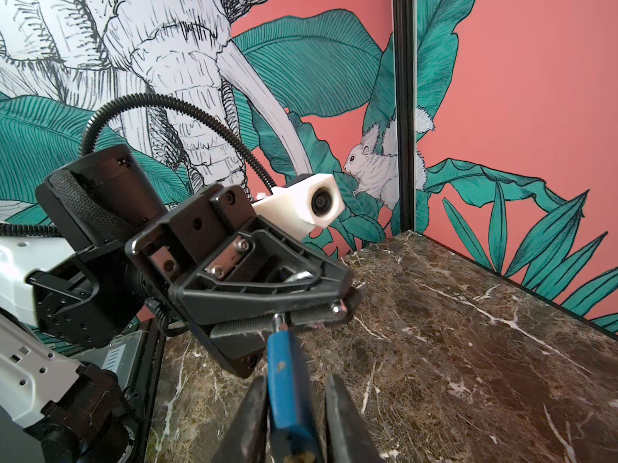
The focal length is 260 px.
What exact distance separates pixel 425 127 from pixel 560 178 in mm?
305

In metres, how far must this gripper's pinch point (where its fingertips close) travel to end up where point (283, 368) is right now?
0.014

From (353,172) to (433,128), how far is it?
8.24 inches

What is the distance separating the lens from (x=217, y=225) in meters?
0.151

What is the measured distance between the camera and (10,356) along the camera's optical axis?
0.263 metres

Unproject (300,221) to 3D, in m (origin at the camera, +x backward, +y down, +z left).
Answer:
(-0.201, -0.007, 0.007)

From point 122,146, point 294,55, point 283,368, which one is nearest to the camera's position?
point 283,368

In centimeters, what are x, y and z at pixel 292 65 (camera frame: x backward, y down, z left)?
(-57.3, -33.7, 3.8)

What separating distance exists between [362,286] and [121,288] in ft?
1.630

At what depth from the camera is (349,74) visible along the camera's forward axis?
2.068 ft

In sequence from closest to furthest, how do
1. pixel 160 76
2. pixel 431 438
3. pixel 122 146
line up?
pixel 122 146
pixel 431 438
pixel 160 76

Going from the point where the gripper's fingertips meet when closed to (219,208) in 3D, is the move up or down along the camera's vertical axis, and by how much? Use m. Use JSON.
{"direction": "up", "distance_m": 0.065}

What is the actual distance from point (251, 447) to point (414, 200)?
2.639 ft

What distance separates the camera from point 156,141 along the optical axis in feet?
1.706

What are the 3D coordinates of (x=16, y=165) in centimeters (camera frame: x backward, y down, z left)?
(-45.0, -11.4, 54.0)

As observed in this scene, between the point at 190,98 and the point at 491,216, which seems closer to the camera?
the point at 190,98

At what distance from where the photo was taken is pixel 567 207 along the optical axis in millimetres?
453

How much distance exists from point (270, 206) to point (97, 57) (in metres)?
0.505

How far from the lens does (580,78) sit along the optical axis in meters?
0.402

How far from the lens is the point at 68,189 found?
6.07 inches

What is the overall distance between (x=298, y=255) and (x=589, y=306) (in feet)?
1.927

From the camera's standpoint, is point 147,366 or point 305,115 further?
point 305,115

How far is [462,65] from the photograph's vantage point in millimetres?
554

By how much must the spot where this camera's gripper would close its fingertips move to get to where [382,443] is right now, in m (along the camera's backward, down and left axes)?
(-0.244, 0.206, -0.102)

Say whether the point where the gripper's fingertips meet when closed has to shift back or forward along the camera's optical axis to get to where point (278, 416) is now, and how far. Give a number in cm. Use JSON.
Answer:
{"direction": "back", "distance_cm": 2.0}

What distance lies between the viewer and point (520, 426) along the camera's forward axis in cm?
33.1

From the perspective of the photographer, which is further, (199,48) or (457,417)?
(199,48)
